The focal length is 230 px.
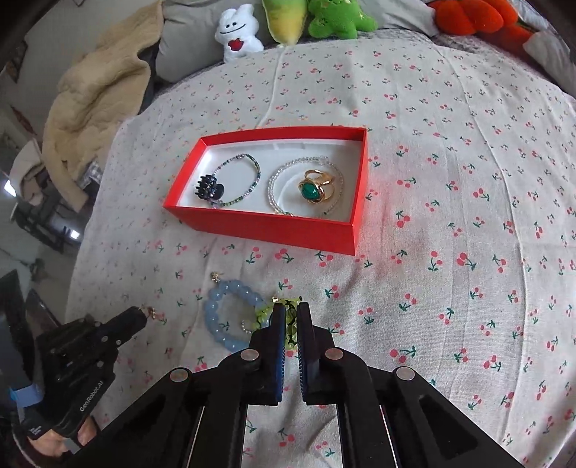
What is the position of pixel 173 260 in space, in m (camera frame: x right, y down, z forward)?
(-0.125, 0.027, 0.229)

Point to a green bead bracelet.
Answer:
[262,314]

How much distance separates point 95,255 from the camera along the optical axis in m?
0.320

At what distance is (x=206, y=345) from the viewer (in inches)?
7.03

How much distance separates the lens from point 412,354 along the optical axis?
126mm

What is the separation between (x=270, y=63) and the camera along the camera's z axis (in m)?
0.331

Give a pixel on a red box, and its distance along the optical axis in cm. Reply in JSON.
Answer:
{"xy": [261, 223], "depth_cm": 17.3}

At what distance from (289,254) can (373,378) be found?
0.141 meters

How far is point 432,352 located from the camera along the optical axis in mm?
120

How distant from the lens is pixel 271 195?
0.615 ft

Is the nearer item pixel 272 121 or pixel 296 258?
pixel 296 258

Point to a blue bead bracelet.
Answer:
(213, 309)

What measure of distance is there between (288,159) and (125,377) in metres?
0.302

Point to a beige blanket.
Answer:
[93,98]

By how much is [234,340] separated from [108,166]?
67.8 cm

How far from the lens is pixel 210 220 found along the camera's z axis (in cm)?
19.8

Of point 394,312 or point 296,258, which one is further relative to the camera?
point 296,258

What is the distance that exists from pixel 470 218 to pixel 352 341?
0.482 ft

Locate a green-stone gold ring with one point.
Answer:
(314, 190)

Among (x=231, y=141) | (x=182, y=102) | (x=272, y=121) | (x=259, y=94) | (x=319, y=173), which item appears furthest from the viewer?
(x=182, y=102)

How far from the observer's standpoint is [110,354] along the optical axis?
124mm

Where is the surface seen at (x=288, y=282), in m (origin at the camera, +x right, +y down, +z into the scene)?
(0.001, 0.040, 0.185)

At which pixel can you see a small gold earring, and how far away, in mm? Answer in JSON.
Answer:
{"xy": [151, 312], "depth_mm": 187}
